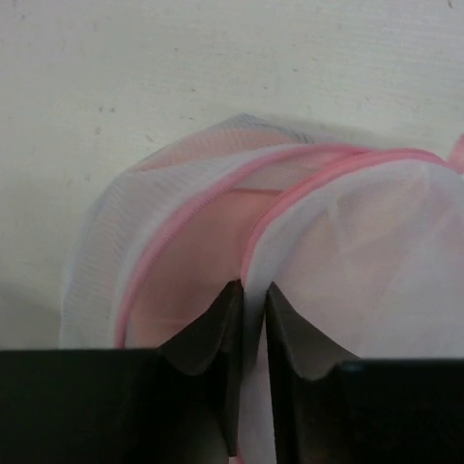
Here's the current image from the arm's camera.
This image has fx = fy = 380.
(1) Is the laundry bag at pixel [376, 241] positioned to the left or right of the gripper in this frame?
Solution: Right
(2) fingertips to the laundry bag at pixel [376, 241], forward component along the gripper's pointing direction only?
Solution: About 2.2 inches
